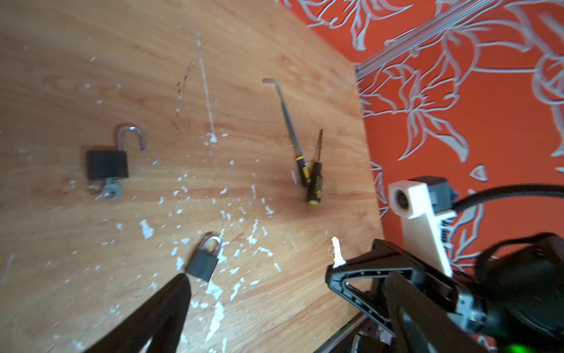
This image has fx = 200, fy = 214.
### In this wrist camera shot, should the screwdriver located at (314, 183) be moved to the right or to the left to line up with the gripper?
left

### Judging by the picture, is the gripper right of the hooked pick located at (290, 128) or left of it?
left

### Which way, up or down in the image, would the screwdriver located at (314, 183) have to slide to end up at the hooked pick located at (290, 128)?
up

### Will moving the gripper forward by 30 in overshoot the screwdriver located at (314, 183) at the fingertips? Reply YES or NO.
YES

